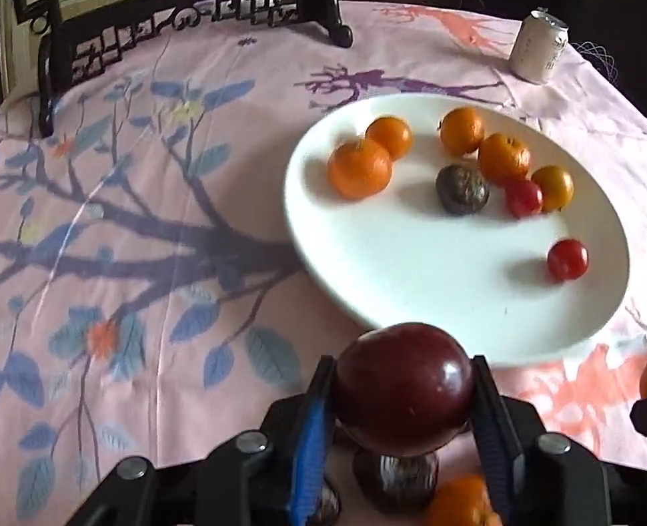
Please tell me the depth of the spot at pixel (583, 4) as seen from the camera. (in inches) Round it. Leave out the unit.
35
Where in the image can you see a white plate? Don't guess: give 'NOT_FOUND' if it isn't shown.
(401, 272)
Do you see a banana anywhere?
no
